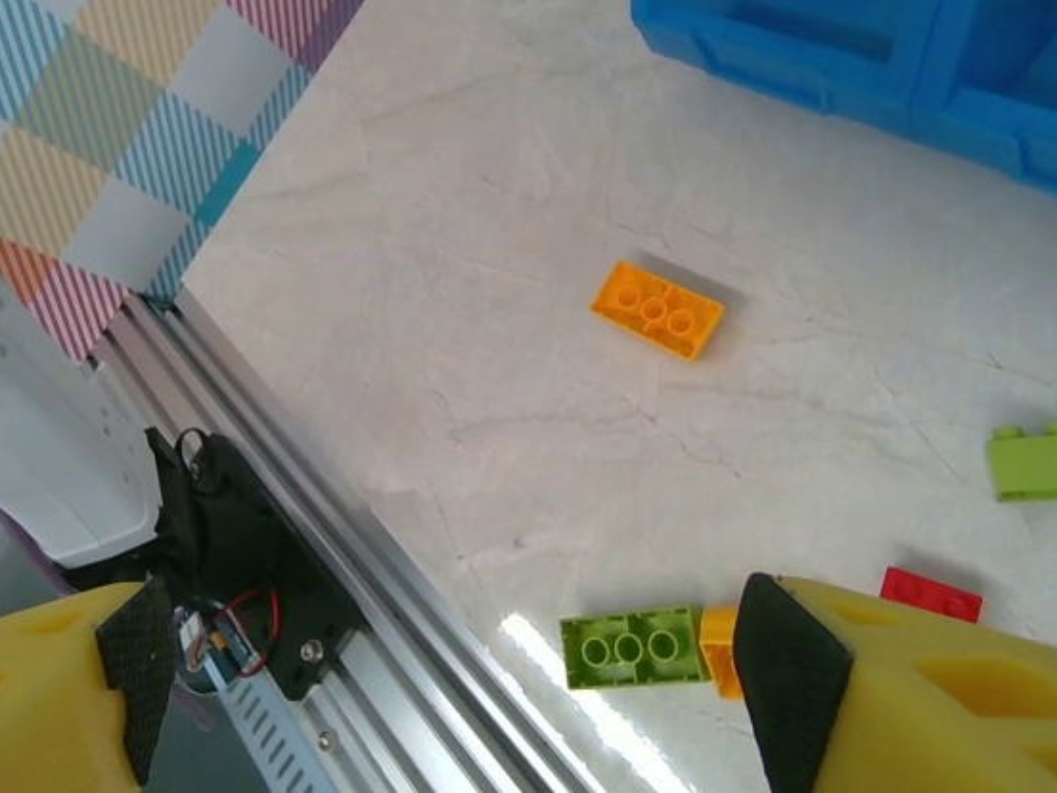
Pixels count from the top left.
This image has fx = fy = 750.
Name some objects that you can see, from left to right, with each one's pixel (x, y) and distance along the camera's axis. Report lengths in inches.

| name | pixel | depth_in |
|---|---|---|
| green toy brick | [657, 646] | 13.2 |
| orange toy brick | [680, 320] | 14.7 |

